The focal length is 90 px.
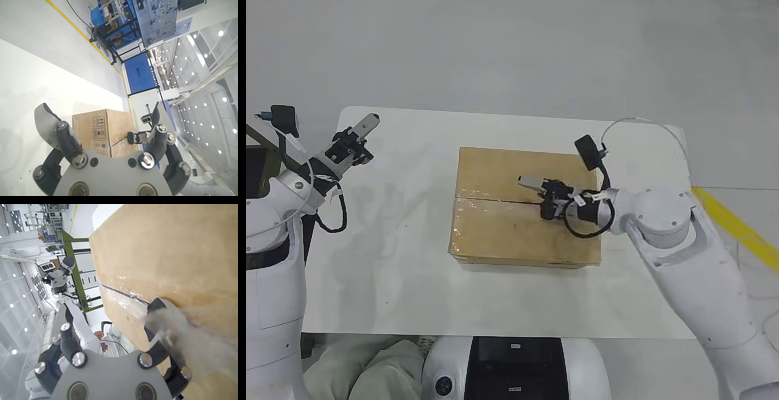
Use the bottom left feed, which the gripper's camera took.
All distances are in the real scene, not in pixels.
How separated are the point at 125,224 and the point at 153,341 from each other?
0.414ft

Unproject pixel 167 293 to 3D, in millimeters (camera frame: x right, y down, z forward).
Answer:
(50, -5, 85)

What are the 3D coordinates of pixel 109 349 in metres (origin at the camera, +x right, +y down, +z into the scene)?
(-0.060, 0.446, 0.770)

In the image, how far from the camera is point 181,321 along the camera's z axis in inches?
2.74

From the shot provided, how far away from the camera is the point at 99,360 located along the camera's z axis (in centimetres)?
5.6

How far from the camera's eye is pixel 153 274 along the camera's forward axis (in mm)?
91

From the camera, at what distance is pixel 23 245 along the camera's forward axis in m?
4.502

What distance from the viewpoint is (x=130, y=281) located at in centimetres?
13.0

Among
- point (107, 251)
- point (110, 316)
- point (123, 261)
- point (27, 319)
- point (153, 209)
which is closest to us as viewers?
point (153, 209)

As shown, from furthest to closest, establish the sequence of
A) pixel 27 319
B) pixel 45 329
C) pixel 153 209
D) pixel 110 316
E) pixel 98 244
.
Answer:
pixel 45 329
pixel 27 319
pixel 110 316
pixel 98 244
pixel 153 209

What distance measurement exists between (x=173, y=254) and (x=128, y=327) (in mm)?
156

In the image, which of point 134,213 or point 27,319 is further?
point 27,319

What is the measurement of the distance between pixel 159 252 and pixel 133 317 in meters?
0.111

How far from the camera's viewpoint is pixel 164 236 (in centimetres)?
6.8

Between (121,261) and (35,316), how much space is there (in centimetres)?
745.8

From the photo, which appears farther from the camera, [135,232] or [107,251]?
[107,251]

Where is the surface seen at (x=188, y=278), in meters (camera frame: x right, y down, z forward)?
(0.054, -0.015, 0.063)

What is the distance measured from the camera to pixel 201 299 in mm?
61

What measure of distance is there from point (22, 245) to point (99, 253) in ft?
23.866

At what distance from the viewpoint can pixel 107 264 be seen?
0.172m

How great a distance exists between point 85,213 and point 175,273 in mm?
3003

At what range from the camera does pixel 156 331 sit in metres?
0.076

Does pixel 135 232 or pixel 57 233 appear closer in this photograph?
pixel 135 232
